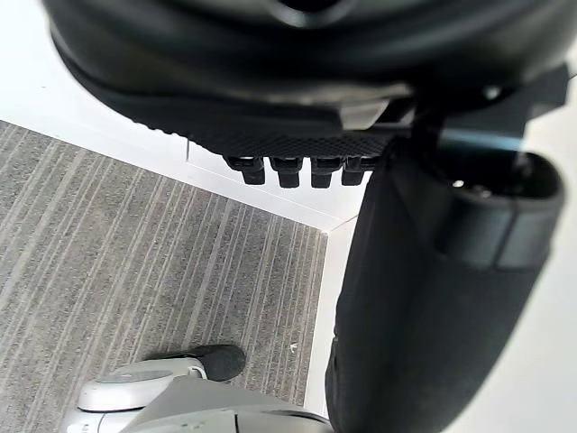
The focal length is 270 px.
<question>I need to know: is the surface at (x=40, y=179) nearer the camera than the surface at (x=338, y=133) is? (Y/N)</question>
<answer>N.</answer>
<question>Which object has the greater depth, the surface at (x=16, y=409) or the surface at (x=472, y=225)? Answer in a sentence.</question>
<answer>For the surface at (x=16, y=409) versus the surface at (x=472, y=225), the deeper object is the surface at (x=16, y=409).</answer>
<question>I want to know how far the surface at (x=205, y=233) is from the camera. Answer in a sentence.</question>
<answer>Judging by eye, the surface at (x=205, y=233) is 63.6 cm from the camera.</answer>
<question>Estimate how far from the lens the surface at (x=5, y=405) is. Answer in a sentence.</question>
<answer>The surface at (x=5, y=405) is at a depth of 42.9 cm.</answer>
<question>Please give distance of the surface at (x=5, y=405) from the surface at (x=472, y=225). Answer in a sentence.</question>
<answer>The 3D distance between the surface at (x=5, y=405) and the surface at (x=472, y=225) comes to 70.8 cm.</answer>
